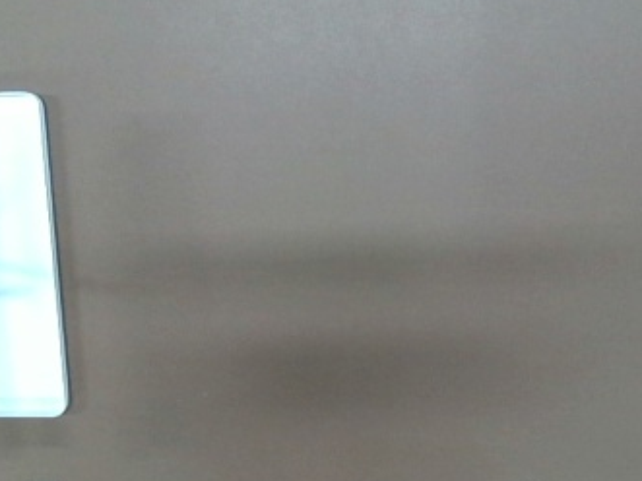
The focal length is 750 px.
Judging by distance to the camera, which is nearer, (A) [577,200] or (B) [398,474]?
(A) [577,200]

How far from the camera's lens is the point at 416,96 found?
1.659ft

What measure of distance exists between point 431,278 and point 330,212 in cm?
8.5

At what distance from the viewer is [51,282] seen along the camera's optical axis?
0.546 m

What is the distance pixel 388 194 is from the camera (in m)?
0.519

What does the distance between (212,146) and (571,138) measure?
24.5 cm

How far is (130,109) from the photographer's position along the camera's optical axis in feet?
1.709

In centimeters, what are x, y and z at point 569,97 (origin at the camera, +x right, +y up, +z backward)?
(16.7, 9.6, -49.8)

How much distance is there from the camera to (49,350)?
556 millimetres

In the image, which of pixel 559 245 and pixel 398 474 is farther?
pixel 398 474

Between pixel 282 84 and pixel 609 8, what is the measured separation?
0.223 metres

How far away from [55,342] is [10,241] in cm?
8.0

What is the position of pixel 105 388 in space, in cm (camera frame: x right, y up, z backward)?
(-15.9, -10.9, -56.2)

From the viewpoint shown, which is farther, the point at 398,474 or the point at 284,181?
the point at 398,474

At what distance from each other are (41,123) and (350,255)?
23.3cm

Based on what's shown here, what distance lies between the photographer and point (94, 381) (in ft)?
1.841

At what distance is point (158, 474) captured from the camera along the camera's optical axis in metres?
0.572

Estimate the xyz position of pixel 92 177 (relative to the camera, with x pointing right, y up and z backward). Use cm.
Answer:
(-16.1, 4.5, -53.2)

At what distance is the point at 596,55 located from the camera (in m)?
0.492

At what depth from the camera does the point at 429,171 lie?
0.514m

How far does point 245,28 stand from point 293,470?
32.1 cm
